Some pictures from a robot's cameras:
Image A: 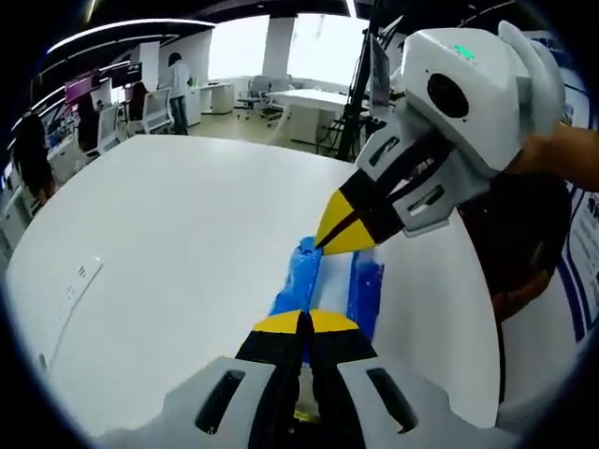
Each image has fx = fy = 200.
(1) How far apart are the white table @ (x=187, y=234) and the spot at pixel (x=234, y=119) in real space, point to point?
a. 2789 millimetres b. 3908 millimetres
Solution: b.
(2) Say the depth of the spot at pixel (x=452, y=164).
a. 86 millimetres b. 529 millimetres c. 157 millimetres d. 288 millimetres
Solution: a.
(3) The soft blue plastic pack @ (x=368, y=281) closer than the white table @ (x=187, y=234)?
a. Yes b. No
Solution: a.
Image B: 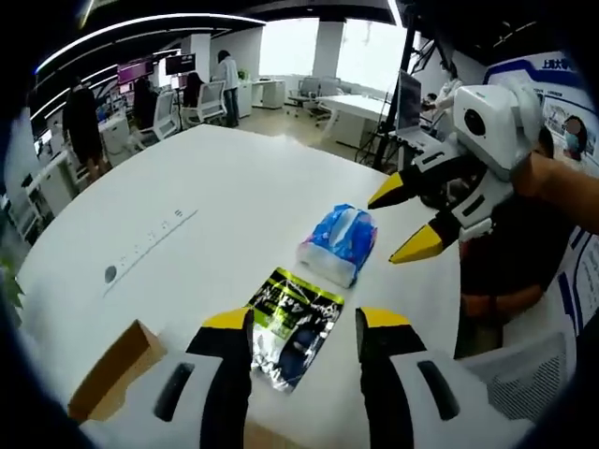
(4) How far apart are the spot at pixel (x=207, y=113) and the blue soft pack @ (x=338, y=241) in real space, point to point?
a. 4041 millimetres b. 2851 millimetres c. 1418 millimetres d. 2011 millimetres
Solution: b.
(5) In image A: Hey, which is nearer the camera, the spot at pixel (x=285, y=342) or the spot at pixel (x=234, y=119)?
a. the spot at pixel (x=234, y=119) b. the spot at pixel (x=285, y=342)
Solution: b.
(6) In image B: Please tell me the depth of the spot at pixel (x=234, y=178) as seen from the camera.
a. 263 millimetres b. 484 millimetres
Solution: b.
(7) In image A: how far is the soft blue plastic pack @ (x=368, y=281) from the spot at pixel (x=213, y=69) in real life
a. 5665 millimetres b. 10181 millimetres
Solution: a.
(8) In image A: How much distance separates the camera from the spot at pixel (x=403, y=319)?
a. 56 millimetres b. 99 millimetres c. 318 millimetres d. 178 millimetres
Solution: d.
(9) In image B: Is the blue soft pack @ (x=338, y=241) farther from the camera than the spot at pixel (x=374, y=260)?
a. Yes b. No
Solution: b.
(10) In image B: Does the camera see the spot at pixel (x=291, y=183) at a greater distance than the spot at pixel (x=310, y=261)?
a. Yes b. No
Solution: a.
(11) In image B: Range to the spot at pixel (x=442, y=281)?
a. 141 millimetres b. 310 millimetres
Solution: b.
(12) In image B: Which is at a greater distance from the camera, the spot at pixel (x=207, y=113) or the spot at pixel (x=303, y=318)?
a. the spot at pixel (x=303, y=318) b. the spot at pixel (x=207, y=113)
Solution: b.
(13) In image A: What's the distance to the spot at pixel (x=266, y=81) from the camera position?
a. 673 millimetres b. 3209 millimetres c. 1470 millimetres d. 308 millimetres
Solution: b.
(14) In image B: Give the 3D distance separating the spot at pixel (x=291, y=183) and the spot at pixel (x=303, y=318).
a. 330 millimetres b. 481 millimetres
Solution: a.
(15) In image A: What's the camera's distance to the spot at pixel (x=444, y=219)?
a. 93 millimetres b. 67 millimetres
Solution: a.
